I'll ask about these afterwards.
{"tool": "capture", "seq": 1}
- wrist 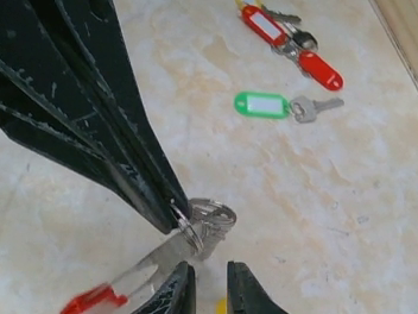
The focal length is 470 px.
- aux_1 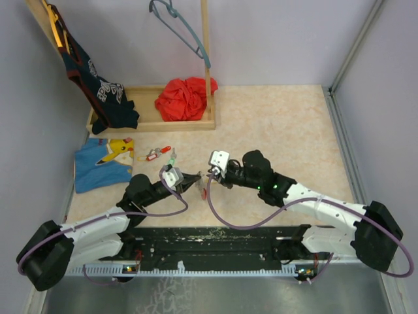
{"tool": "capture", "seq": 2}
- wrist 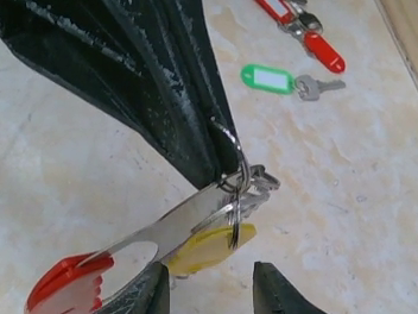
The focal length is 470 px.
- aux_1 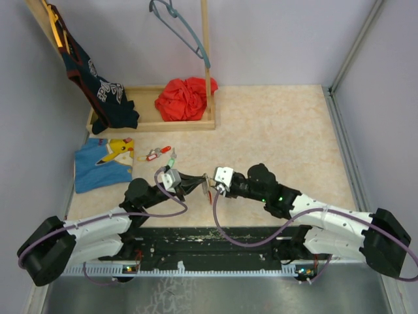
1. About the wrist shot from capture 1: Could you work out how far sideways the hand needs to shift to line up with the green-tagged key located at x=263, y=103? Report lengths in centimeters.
right by 4 cm
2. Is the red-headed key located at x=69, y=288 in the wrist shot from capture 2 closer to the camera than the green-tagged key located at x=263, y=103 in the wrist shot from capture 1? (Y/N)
Y
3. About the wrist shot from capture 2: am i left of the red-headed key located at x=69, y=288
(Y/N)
N
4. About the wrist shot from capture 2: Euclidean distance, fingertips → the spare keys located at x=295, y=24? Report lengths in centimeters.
approx. 34 cm
